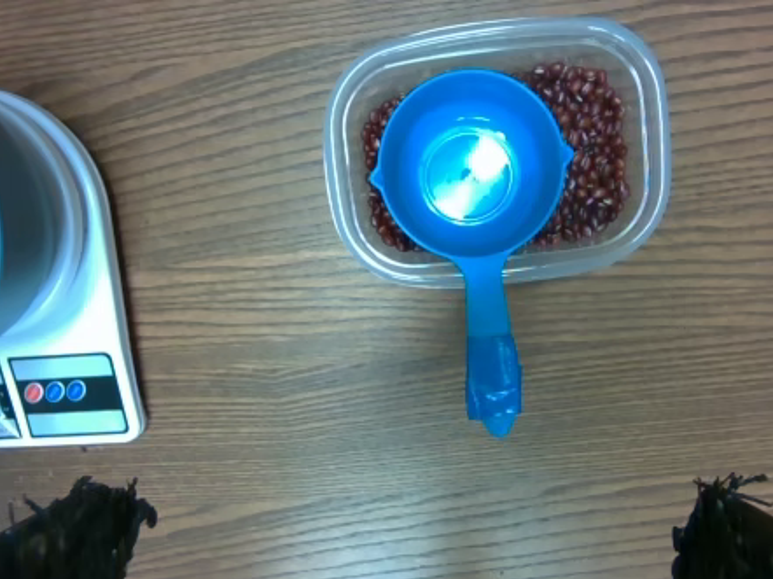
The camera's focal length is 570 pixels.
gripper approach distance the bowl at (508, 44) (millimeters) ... 217
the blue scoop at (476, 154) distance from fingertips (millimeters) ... 238
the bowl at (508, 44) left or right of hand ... right
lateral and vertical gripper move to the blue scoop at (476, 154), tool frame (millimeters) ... right 31; up 23
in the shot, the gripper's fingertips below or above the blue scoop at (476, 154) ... below
